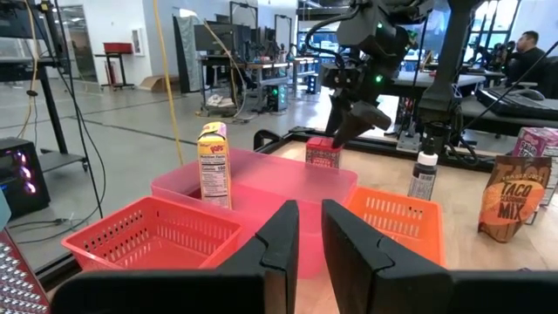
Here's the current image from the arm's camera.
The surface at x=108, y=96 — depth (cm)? 548.2 centimeters
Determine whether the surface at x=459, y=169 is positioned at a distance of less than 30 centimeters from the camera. no
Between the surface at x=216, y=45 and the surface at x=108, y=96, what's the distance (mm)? 2657 millimeters
